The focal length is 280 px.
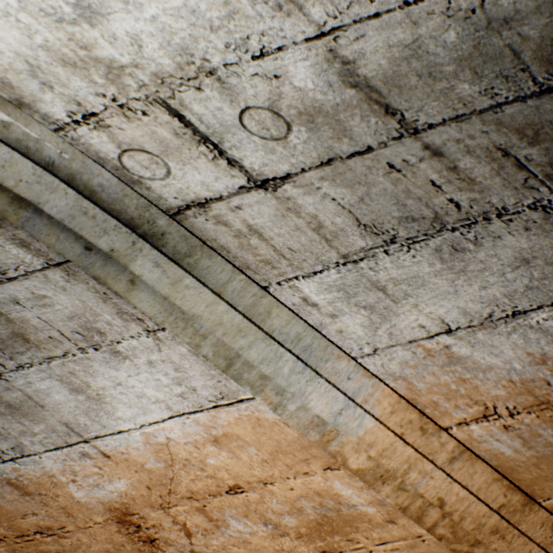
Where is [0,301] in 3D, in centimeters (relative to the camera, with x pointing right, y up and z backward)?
(-84, -7, -84)

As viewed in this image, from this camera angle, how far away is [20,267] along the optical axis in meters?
0.81

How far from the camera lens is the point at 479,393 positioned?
0.79 metres

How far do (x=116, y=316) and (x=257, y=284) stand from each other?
44 cm

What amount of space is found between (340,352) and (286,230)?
37cm

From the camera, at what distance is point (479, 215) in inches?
29.3

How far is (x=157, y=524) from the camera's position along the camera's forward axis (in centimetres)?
88

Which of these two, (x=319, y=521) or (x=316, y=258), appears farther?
(x=319, y=521)

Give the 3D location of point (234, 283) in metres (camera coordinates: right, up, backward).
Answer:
(-0.12, -0.02, -0.76)

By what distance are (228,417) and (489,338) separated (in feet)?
2.57

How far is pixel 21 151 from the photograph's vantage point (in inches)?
26.8

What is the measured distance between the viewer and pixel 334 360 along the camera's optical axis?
76 cm

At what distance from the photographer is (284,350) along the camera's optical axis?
745 millimetres

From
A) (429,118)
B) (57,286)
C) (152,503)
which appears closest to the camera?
(429,118)

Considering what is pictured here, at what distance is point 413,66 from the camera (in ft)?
2.22

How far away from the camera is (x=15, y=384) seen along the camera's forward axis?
87 centimetres

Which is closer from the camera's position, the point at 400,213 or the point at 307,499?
the point at 400,213

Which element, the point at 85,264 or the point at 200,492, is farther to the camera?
the point at 200,492

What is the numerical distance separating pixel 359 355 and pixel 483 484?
0.49m

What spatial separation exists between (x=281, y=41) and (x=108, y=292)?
2.63 feet

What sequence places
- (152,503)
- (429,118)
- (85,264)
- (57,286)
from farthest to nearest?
(152,503) → (57,286) → (85,264) → (429,118)

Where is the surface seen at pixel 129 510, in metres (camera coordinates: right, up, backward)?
(-0.47, -0.75, -0.88)

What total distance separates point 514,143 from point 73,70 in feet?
3.58
